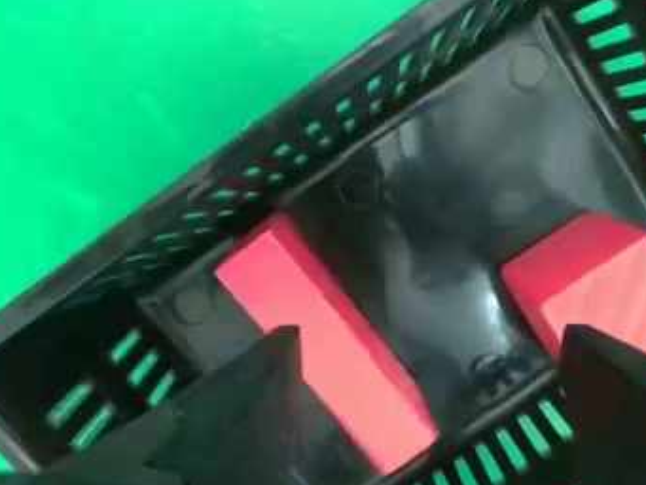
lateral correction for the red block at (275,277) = left
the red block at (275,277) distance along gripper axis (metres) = 0.020
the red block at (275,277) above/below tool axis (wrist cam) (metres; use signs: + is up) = 0.005
